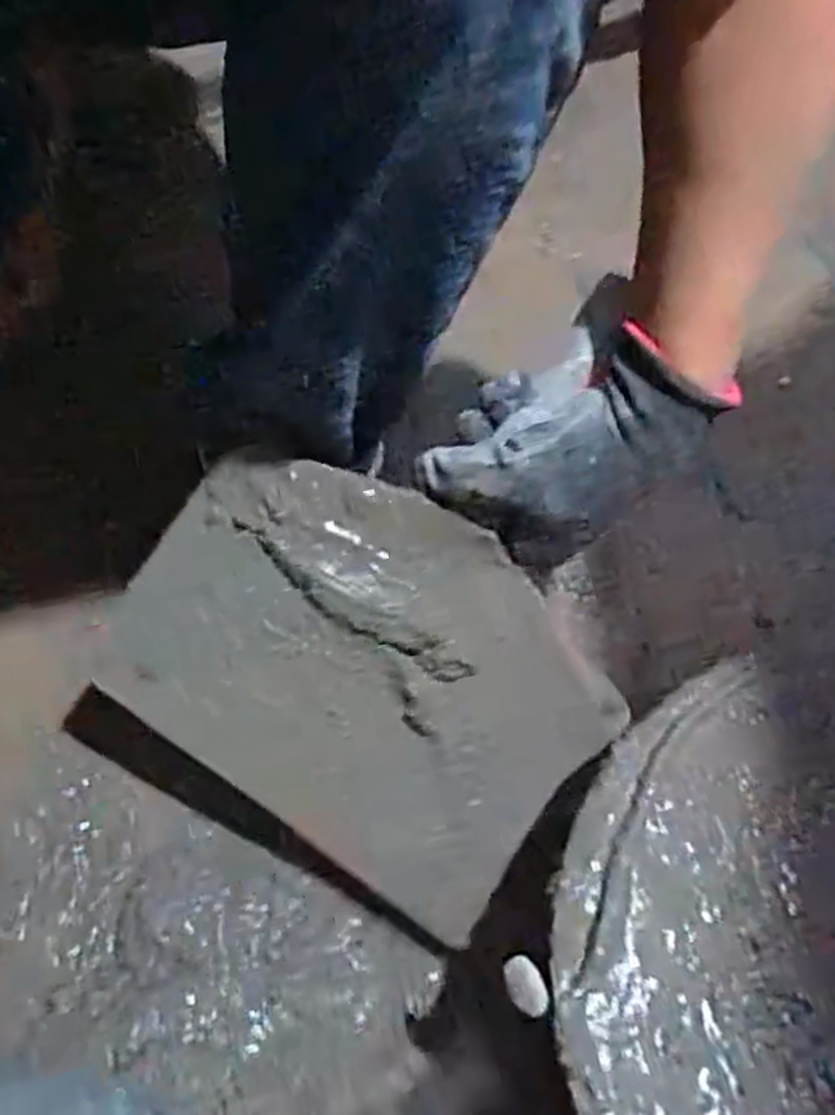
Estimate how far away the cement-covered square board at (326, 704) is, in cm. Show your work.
Edge pixels: (166, 528), (546, 809)
Real size ~ 24.1 cm
Size in the image = sqrt((546 - 166)**2 + (809 - 528)**2) = 473 px
Focal length ~ 900 px
Depth = focal length * real size / size in the image = 900 * 24.1 / 473 = 45.9 cm
